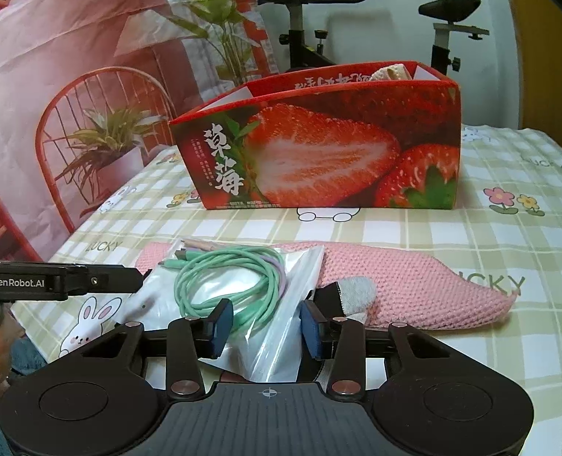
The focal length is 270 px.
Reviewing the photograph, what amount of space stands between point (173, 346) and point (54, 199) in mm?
666

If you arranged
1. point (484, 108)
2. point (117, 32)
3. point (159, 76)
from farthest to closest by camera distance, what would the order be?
1. point (484, 108)
2. point (159, 76)
3. point (117, 32)

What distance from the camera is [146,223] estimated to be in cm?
37.8

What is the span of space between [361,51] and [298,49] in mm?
336

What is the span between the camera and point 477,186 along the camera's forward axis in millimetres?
260

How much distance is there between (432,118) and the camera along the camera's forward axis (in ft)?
0.641

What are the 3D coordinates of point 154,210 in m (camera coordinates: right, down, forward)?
(-0.202, -0.030, 0.407)

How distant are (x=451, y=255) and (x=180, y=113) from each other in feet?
2.556

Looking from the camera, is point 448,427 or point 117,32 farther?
point 117,32

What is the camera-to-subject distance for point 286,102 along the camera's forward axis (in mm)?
232

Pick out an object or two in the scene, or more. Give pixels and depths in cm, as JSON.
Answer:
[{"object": "pink knitted cloth", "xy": [407, 284], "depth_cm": 17.0}, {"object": "strawberry box", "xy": [315, 148], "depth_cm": 25.4}]

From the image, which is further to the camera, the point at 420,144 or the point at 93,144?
the point at 93,144

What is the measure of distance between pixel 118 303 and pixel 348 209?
0.268 meters

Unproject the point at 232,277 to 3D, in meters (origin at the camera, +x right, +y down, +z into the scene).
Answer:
(-0.037, 0.037, 0.200)

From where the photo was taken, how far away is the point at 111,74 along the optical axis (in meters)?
0.524

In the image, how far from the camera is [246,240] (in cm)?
28.7

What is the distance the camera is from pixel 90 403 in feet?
0.128

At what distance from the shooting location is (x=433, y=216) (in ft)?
0.796
